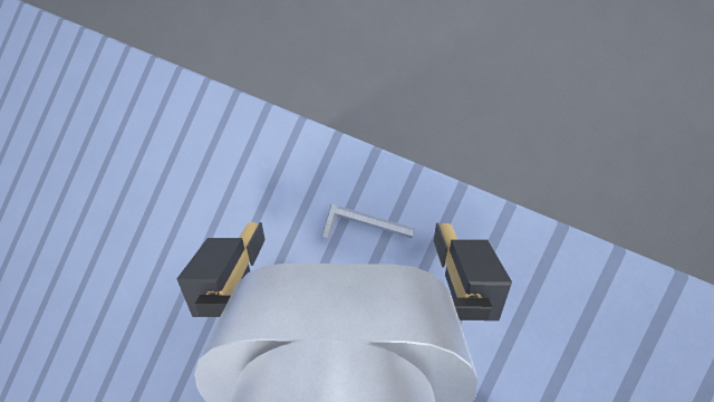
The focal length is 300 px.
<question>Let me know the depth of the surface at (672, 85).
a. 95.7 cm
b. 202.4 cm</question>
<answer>a</answer>
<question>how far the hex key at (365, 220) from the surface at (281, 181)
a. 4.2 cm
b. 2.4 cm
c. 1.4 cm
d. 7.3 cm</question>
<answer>d</answer>
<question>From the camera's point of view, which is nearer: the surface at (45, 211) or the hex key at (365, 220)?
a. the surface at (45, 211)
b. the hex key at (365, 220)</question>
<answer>b</answer>
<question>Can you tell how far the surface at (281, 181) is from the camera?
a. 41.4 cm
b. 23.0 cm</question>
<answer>b</answer>
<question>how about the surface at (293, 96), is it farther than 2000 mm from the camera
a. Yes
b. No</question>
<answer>b</answer>
